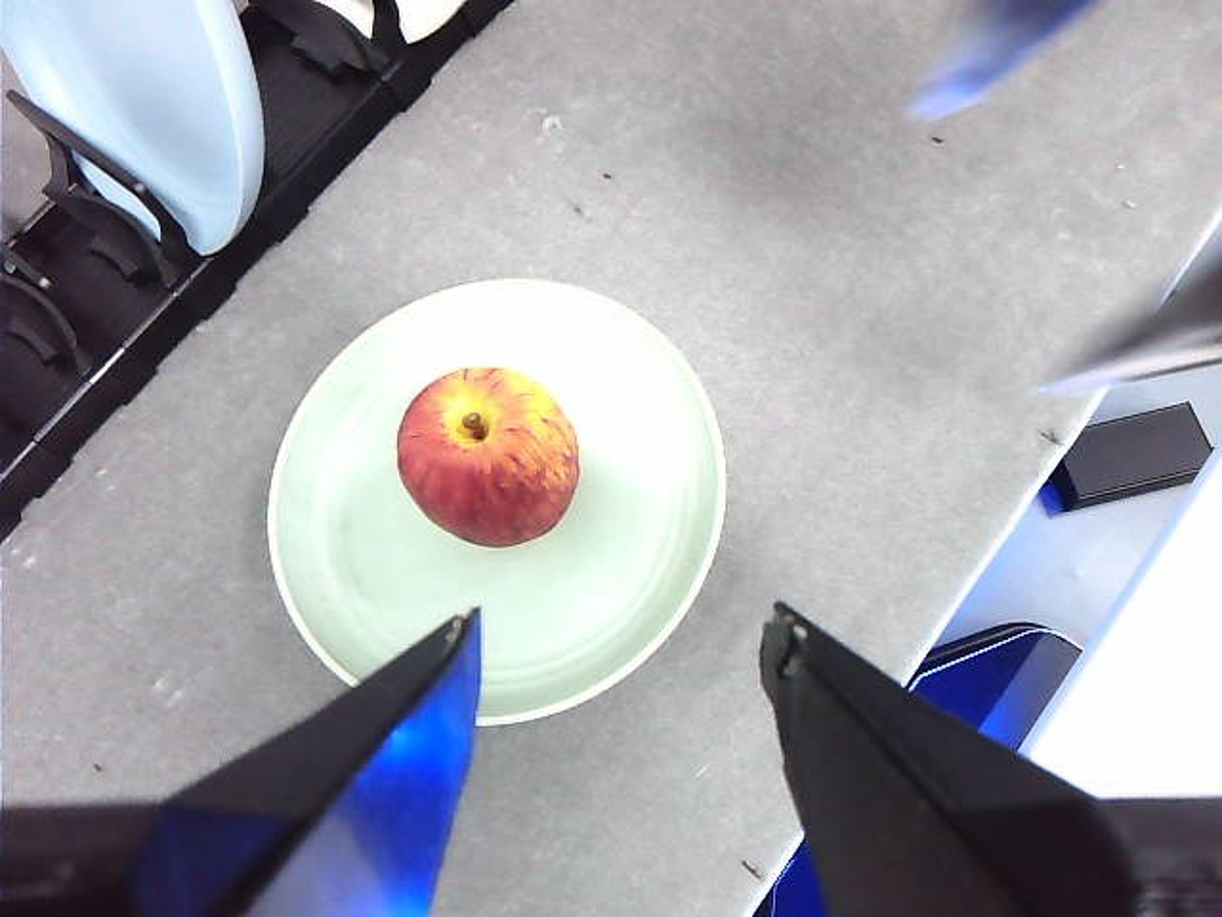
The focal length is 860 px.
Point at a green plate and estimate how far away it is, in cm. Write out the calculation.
Pixel: (611, 593)
Edge pixels: (286, 430), (711, 564)
Size in pixels = √((711 − 286)² + (564 − 430)²) = 446 px
Physical size ≈ 20.0 cm
Distance = focal length × physical size / size in pixels = 860 × 20.0 / 446 = 38.6 cm
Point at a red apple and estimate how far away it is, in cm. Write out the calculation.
Pixel: (487, 453)
Edge pixels: (398, 457), (579, 457)
Size in pixels = 579 − 398 = 181 px
Physical size ≈ 6.8 cm
Distance = focal length × physical size / size in pixels = 860 × 6.8 / 181 = 32.3 cm
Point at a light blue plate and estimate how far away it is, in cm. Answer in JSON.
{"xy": [142, 106], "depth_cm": 43.1}
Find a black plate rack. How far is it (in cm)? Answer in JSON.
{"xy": [115, 346], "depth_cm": 42.9}
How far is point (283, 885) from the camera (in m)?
0.071
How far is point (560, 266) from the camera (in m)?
0.433
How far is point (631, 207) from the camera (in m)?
0.439
